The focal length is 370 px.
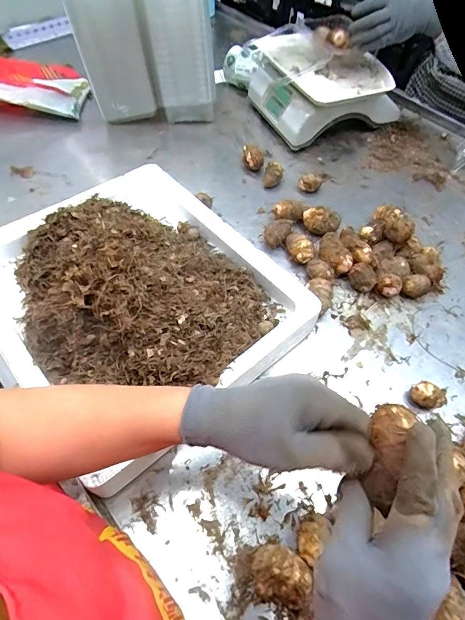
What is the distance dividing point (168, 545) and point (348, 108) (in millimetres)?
877

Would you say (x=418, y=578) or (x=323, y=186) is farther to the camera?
(x=323, y=186)

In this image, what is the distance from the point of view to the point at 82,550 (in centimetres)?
22.8

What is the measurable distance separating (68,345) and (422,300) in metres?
0.555

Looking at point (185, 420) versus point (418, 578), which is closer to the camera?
point (418, 578)

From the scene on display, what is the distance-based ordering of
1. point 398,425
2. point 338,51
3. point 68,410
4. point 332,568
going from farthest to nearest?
1. point 338,51
2. point 68,410
3. point 398,425
4. point 332,568

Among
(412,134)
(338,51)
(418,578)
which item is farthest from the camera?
(412,134)

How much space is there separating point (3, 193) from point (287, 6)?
101.8 cm

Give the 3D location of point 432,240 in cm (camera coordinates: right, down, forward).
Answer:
(38.5, -13.3, 72.2)

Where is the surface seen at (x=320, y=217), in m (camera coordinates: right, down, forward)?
(0.157, -0.165, 0.673)

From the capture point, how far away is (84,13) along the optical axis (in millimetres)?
750

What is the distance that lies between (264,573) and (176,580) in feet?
0.322

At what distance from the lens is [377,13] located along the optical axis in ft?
2.349

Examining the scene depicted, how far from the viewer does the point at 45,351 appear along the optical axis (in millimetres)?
483

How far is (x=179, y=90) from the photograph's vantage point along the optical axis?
0.857m

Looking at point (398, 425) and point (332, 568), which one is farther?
point (398, 425)

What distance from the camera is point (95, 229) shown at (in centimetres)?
55.2

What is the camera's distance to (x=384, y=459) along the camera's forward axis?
0.255 metres

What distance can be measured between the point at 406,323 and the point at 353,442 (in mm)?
415

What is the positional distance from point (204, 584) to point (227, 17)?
1.677m

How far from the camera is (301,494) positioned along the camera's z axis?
0.461 m

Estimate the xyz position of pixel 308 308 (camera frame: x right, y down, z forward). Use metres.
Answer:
(0.109, -0.002, 0.537)

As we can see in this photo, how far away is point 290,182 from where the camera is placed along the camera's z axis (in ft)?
2.675
